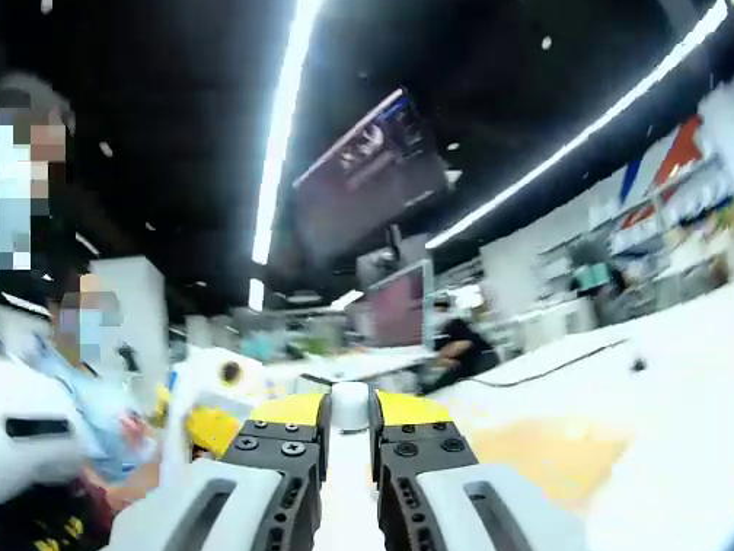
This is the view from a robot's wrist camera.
Query: Depth check: is the point at (424, 45) in front of the point at (609, 220) from the camera's point of view? Reply YES or NO.
Result: YES
Query: Which is the far one, the point at (535, 110) or the point at (342, 18)?
Result: The point at (535, 110)
Query: What's the camera-distance offset of the point at (533, 69) beyond the point at (197, 44)?
Result: 0.69 m
Query: What distance is the point at (214, 137) from the camera at?
Result: 2.38 m
Query: Now find how far the point at (533, 69) is from the point at (424, 45).
Result: 1.19 m
Query: Next, the distance between the point at (535, 110) and the point at (197, 44).
Result: 3.35 m
